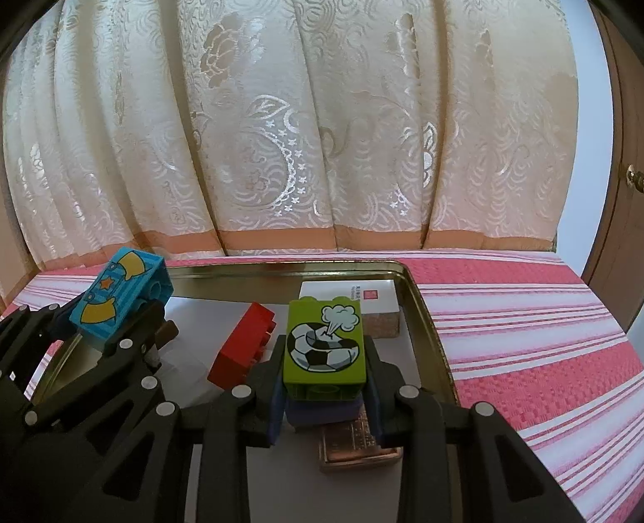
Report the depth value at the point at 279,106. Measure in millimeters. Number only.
229
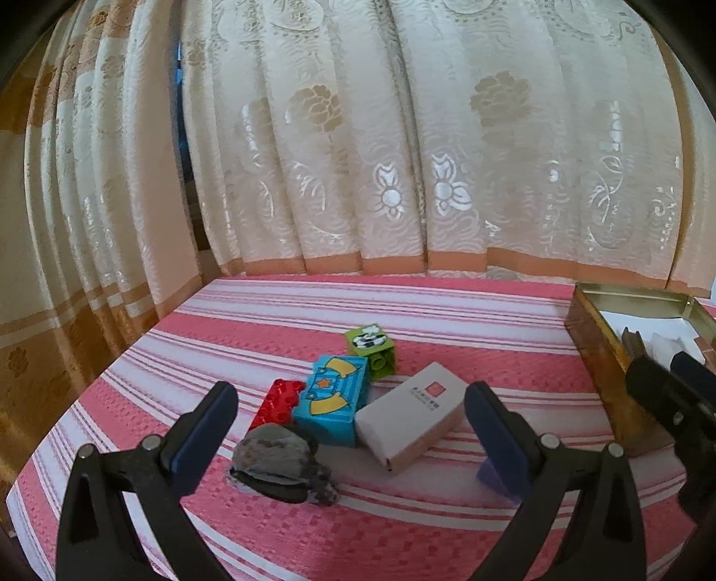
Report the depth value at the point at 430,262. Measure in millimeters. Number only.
381
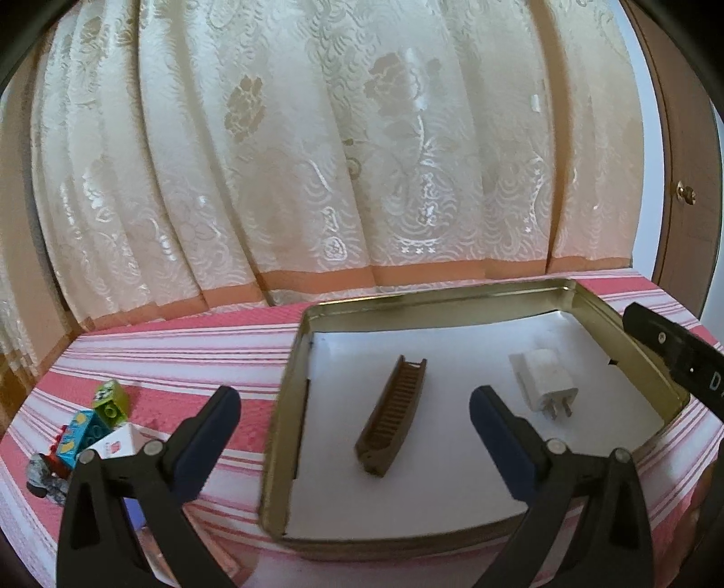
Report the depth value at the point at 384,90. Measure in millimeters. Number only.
233
